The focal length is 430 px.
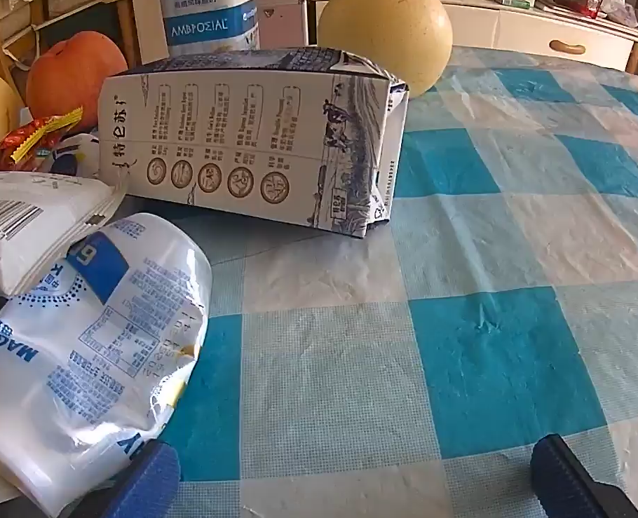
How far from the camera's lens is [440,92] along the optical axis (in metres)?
0.261

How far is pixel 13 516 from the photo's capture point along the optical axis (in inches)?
3.69

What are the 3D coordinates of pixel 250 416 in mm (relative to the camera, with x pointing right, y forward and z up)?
(-20, 118, -45)

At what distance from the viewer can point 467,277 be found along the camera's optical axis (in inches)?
5.87

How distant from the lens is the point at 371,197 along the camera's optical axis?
0.450ft

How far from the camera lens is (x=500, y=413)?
0.367 ft

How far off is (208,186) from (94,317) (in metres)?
0.068

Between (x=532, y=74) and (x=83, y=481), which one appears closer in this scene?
(x=83, y=481)

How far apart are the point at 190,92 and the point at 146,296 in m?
0.076

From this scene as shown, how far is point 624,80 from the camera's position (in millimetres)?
314

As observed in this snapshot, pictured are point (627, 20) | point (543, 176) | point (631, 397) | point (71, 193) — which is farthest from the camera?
point (627, 20)

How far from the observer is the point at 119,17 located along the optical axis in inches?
43.99

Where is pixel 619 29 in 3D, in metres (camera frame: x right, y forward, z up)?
(0.984, 1.065, 0.846)

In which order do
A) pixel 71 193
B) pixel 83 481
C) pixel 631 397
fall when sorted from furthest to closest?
pixel 71 193
pixel 631 397
pixel 83 481

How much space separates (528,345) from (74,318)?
14.0 centimetres

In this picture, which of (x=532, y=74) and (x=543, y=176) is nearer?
(x=543, y=176)

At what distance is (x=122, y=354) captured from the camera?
108 mm

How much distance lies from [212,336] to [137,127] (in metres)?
0.094

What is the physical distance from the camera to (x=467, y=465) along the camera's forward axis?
0.336ft

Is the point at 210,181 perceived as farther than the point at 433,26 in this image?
No

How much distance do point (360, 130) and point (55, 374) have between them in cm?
11.0

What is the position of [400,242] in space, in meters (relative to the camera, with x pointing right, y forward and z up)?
(0.031, 0.163, 0.007)

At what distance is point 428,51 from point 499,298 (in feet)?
0.496
